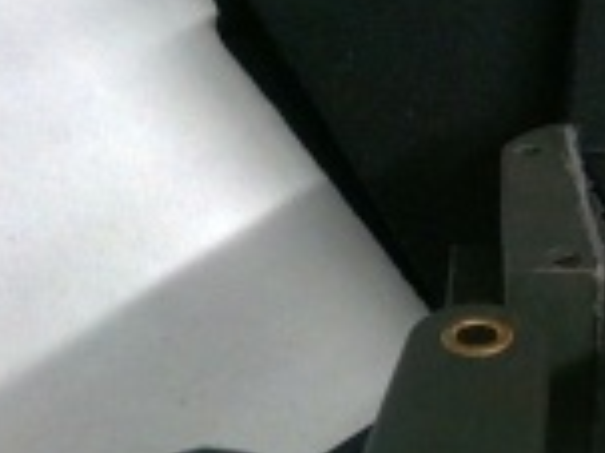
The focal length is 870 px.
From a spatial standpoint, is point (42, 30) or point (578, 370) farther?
point (42, 30)

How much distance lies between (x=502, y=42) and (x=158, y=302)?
0.06 m

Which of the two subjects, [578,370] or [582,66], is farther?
[582,66]

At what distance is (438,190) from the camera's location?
0.366 feet

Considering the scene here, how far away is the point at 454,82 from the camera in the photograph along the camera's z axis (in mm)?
118

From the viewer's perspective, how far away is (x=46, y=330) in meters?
0.12

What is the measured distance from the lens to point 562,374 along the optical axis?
0.07 metres

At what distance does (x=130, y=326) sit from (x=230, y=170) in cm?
2.5

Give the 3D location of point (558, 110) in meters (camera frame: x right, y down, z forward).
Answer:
(0.037, -0.017, 0.124)

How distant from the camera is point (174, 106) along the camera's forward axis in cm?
13.0

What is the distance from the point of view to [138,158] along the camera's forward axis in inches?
4.98

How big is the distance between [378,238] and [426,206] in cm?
1.1

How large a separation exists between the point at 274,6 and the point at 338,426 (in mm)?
56

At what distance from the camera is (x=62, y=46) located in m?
0.13

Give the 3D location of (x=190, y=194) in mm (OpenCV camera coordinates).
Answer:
(-15, -5, 126)

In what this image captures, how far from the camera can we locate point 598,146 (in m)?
0.12

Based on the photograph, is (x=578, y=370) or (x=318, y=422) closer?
(x=578, y=370)

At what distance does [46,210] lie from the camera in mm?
122

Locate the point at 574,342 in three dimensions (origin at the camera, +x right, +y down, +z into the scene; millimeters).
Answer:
(24, 10, 74)

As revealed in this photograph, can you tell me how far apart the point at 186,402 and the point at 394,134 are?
0.140 ft
